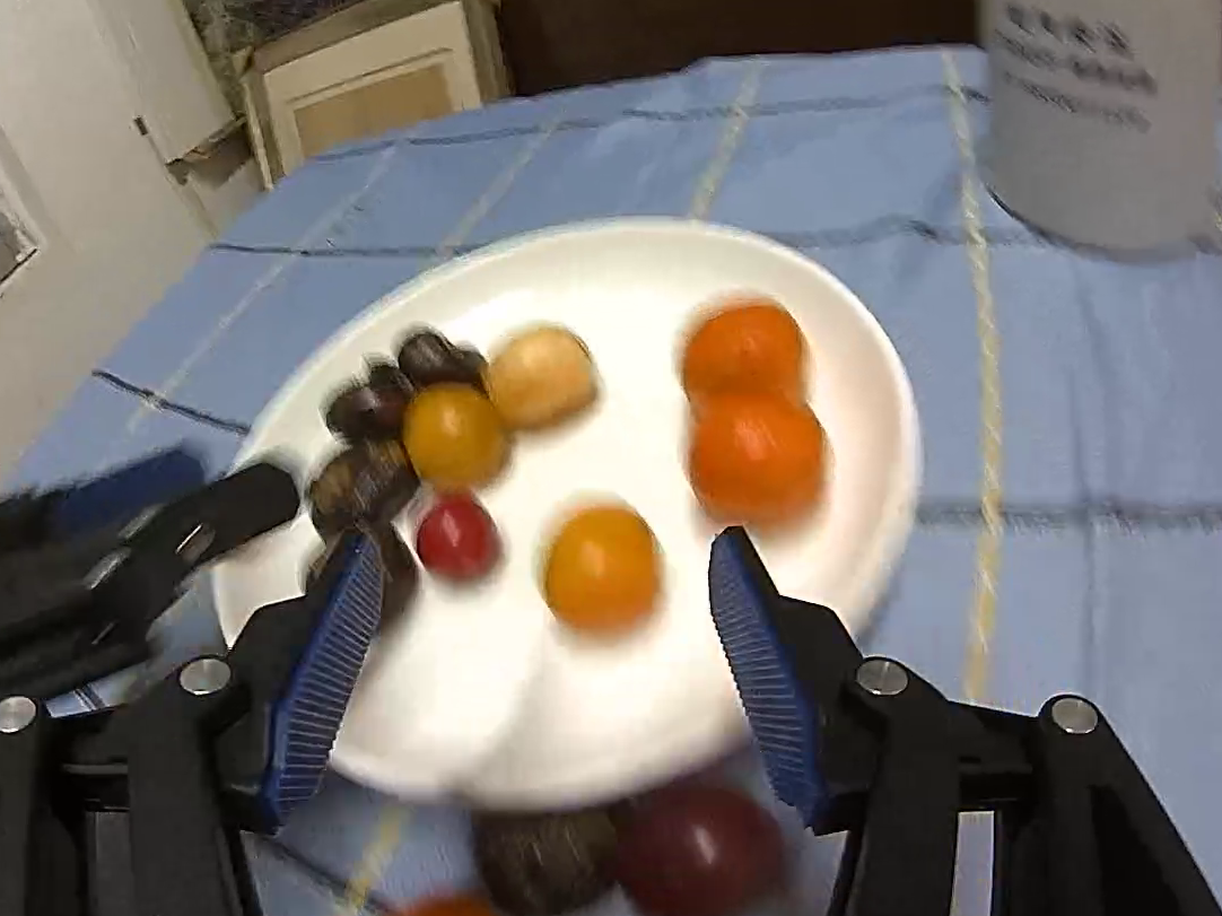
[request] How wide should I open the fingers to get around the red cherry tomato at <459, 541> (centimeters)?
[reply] Around 2.8 centimeters.
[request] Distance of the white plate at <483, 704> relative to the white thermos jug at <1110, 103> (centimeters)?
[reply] Around 33.9 centimeters.
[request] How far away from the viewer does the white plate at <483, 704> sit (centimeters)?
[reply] Around 19.6 centimeters.
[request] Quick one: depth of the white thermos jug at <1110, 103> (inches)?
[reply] Around 8.3 inches.
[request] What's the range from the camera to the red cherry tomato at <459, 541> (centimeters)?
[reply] Around 22.1 centimeters.
